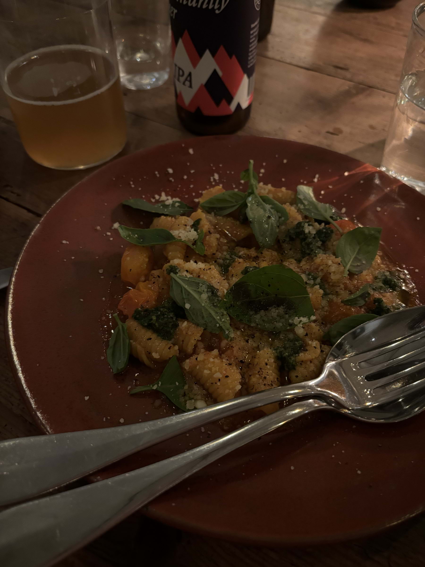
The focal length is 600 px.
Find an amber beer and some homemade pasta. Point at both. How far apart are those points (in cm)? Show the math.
Amber beer: pixel (67, 105), depth: about 43.2 cm
Homemade pasta: pixel (229, 279), depth: about 37.8 cm
Difference in the image plane: about 16.9 cm
Depth difference = 43.2 - 37.8 = 5.4 cm
Total distance = sqrt(difference in the image plane^2 + depth difference^2) = sqrt(16.9^2 + 5.4^2) = 17.7 cm
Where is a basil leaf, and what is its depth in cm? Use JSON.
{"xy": [270, 299], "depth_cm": 35.9}
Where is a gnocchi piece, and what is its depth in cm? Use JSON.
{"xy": [263, 375], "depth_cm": 33.5}
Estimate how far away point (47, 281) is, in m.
0.373
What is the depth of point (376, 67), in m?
0.615
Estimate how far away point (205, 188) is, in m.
0.440
